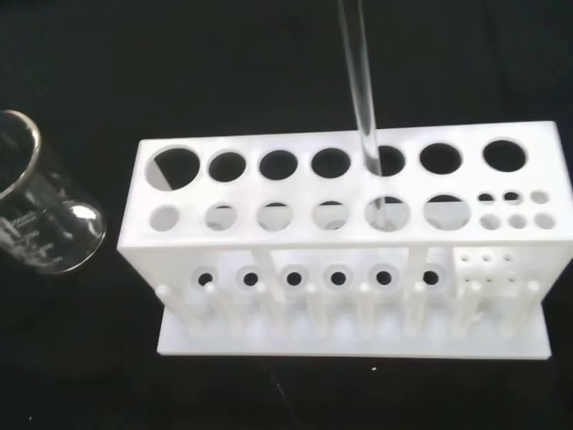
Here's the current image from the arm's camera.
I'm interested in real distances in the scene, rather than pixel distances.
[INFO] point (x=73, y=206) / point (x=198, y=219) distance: 119 millimeters.
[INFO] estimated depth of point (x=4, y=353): 354 millimeters.
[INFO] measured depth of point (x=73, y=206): 358 millimeters.
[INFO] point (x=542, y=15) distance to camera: 447 millimeters.
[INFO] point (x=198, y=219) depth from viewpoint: 284 millimeters.
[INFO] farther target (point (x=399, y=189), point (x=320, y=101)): Point (x=320, y=101).
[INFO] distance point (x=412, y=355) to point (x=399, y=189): 104 millimeters.
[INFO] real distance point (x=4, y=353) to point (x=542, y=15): 471 millimeters.
